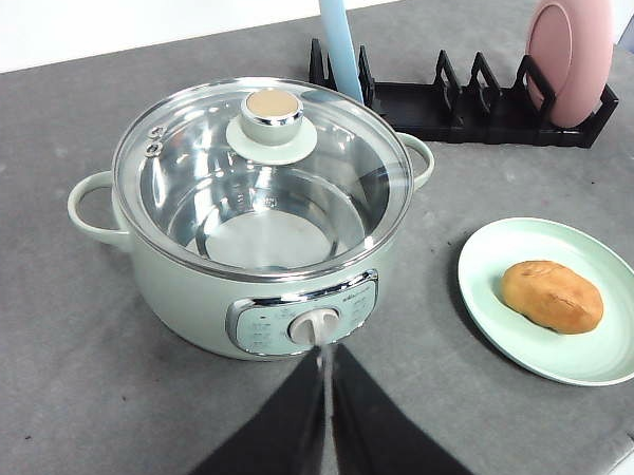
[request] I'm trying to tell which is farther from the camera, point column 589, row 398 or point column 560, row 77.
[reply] point column 560, row 77
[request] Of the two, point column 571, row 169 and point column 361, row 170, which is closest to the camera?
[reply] point column 361, row 170
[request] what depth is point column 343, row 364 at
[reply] 95 mm
